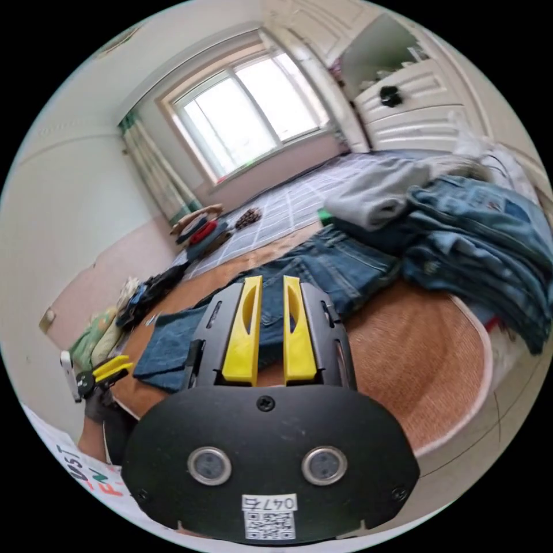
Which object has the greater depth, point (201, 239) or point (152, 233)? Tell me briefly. Point (152, 233).
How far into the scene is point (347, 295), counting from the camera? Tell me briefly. 0.38 m or so.
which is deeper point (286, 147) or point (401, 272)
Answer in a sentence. Point (286, 147), it's more distant.
